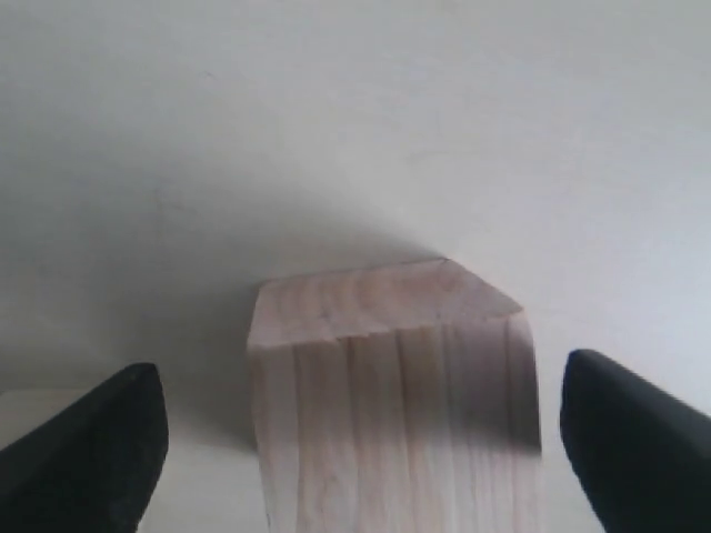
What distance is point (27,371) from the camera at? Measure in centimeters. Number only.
16.4

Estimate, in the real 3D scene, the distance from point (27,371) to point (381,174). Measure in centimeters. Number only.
12.1

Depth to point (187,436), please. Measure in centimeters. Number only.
17.3

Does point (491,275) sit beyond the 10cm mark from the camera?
yes

